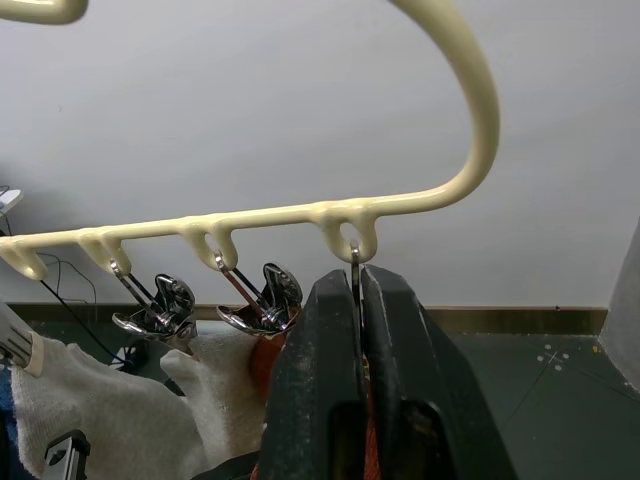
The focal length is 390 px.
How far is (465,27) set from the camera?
0.233 ft

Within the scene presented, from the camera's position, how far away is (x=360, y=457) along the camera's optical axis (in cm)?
6.2

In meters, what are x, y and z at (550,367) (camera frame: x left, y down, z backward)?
(-0.545, 0.313, -0.919)

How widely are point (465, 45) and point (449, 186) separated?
0.038 meters

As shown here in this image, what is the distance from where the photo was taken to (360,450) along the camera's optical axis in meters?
0.062

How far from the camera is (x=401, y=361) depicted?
6.4 centimetres

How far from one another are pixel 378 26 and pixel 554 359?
84.9 cm

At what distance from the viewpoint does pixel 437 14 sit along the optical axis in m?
0.070

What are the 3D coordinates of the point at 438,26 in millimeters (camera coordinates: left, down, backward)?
(-22, -39, -72)

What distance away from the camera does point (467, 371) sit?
0.216 ft

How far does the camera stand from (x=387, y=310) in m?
0.075

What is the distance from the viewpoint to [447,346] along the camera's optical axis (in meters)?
0.069

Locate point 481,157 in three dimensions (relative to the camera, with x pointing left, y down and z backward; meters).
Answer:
(-0.035, -0.017, -0.084)

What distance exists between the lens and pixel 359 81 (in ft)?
2.248

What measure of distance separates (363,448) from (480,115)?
6.5cm
